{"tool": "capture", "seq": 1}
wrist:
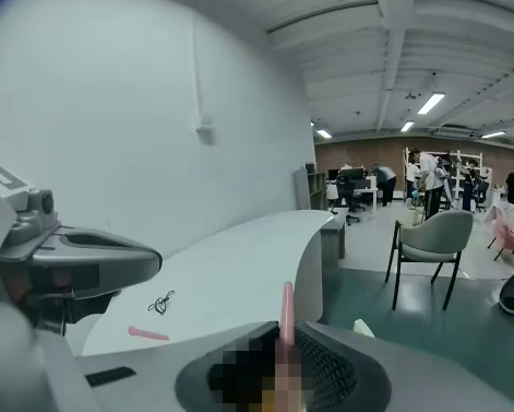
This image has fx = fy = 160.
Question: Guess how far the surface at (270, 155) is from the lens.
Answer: 1.38 m

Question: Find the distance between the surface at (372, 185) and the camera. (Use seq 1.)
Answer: 3.48 m

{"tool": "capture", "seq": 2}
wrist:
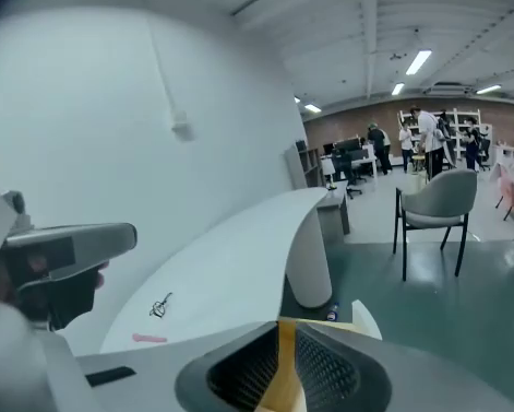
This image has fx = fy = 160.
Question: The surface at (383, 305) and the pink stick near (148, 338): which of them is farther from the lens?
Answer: the surface at (383, 305)

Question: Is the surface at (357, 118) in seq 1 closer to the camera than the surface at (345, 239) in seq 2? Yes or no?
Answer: no

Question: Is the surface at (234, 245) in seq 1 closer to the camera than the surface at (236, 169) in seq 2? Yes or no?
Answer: yes

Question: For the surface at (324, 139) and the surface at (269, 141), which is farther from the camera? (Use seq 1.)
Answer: the surface at (324, 139)

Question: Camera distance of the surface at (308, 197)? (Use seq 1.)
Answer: 1.65 m

